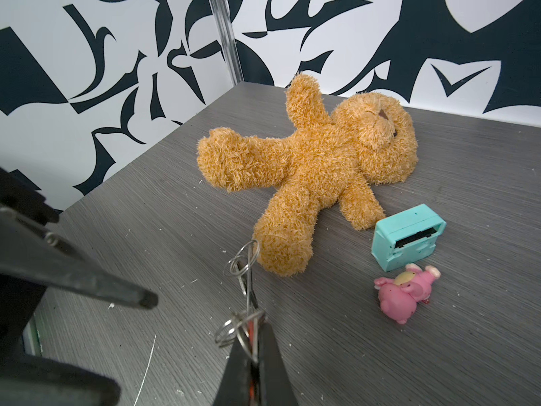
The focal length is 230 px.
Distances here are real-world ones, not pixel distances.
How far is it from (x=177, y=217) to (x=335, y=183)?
28.0 cm

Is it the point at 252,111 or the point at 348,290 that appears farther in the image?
the point at 252,111

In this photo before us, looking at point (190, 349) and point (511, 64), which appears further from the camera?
point (511, 64)

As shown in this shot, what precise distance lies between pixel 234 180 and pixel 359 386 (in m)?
0.23

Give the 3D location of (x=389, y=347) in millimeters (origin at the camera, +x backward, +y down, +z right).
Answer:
(-236, 136, 118)

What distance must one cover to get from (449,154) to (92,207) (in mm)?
693

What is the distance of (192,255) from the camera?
0.35 metres

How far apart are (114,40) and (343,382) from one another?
0.74m

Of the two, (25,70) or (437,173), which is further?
(25,70)

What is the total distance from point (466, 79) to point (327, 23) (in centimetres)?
29.8

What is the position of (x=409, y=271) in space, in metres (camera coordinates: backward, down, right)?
(-0.255, 0.069, 0.148)

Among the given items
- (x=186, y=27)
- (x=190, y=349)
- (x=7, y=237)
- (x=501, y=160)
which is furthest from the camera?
(x=186, y=27)

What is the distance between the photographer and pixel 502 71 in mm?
410

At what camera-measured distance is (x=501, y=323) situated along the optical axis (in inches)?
9.28

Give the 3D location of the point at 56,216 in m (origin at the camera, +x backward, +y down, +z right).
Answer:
(-0.126, 0.007, -0.127)

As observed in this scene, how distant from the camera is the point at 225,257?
13.22 inches

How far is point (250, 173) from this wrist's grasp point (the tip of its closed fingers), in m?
0.20

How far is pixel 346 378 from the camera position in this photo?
22.6 centimetres

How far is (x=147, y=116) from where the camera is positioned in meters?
0.63

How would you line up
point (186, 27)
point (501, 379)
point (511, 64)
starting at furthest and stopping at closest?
point (186, 27), point (511, 64), point (501, 379)

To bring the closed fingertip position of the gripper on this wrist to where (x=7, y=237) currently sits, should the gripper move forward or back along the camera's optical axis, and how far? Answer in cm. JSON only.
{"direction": "back", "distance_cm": 2.7}

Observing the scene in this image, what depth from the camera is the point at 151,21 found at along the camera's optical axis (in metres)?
0.56

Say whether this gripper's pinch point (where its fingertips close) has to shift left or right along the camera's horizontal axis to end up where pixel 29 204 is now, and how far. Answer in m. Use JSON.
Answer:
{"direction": "left", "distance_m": 0.121}

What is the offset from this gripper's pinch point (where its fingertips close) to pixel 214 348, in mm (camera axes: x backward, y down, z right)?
(-167, 108, -58)

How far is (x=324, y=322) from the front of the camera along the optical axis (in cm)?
26.0

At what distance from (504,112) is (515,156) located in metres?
0.13

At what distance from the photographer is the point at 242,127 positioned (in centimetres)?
56.8
